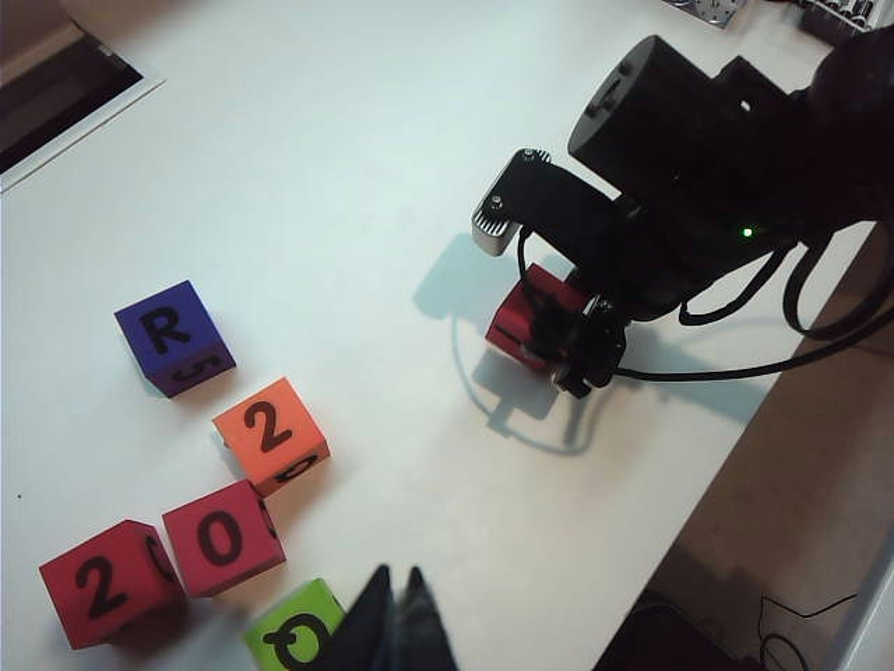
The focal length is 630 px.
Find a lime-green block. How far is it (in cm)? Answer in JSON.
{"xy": [287, 636], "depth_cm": 35.7}
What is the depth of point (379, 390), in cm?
46.7
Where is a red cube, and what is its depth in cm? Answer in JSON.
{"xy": [225, 541], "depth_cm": 37.0}
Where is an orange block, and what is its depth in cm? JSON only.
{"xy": [271, 432], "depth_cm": 39.5}
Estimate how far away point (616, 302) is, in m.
0.375
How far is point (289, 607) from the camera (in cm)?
36.2
